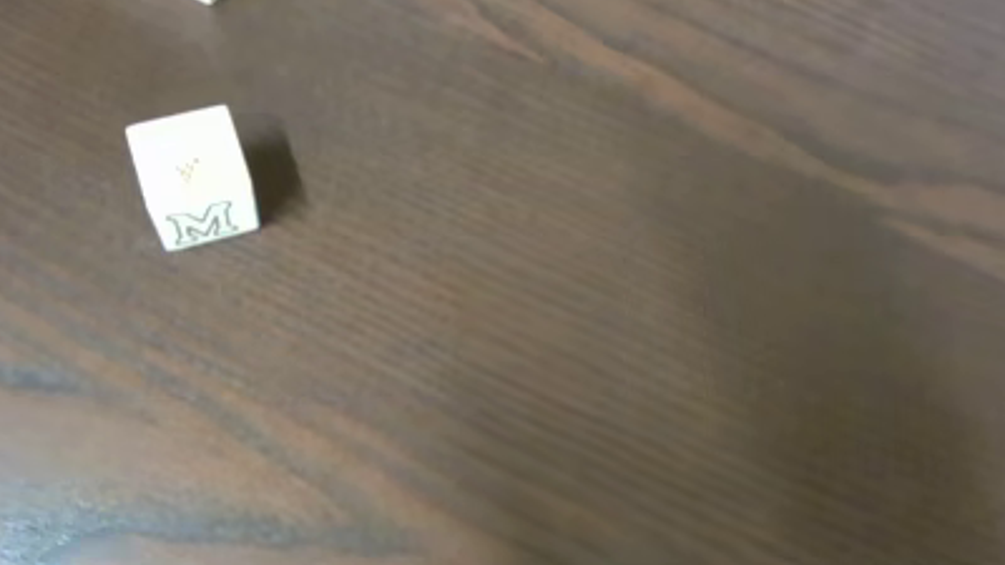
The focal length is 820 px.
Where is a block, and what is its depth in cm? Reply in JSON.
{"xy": [187, 149], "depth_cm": 23.9}
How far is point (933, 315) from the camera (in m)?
0.294
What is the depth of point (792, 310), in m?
0.286
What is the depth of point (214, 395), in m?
0.248
